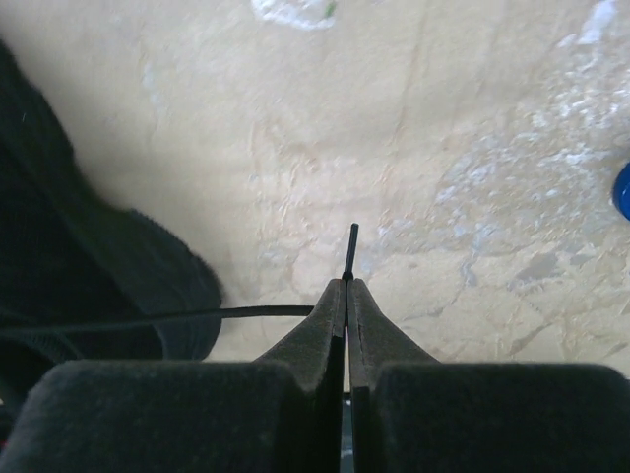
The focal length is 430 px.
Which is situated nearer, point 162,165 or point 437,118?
point 437,118

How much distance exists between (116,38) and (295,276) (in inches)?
5.77

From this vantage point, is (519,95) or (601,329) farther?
(601,329)

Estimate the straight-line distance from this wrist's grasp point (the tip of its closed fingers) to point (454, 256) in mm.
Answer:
93

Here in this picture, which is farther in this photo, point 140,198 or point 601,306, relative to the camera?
point 140,198

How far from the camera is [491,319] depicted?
9.30 inches

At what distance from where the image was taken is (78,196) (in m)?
0.239

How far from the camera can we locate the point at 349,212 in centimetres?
21.8

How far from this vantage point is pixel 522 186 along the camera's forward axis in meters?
0.186

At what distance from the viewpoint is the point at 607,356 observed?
0.230m

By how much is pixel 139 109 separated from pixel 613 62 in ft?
0.678

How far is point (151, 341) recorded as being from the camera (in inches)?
8.99

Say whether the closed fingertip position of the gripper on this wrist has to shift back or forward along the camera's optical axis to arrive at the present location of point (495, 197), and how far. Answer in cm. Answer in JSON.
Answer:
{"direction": "forward", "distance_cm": 4.4}

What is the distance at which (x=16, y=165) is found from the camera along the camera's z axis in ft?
0.677

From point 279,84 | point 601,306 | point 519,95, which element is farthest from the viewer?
point 601,306

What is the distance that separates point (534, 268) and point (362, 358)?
0.167 meters

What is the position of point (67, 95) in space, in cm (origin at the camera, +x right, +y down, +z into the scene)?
(-12.1, -7.0, 22.1)

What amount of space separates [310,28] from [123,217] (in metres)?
0.149

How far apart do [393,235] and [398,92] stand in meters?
0.073

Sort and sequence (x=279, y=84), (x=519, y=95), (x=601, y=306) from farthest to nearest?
1. (x=601, y=306)
2. (x=279, y=84)
3. (x=519, y=95)

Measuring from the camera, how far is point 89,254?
0.216 m

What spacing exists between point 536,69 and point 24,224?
22.6 cm

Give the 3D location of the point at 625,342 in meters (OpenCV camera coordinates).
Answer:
(0.173, 0.059, 0.221)

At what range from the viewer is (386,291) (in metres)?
0.243

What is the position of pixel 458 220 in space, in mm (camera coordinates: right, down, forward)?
(70, -8, 205)

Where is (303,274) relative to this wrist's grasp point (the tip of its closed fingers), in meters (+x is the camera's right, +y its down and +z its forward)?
(-0.017, 0.005, 0.103)

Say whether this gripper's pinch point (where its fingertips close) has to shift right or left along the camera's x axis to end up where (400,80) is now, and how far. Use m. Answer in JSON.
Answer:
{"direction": "right", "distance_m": 0.024}
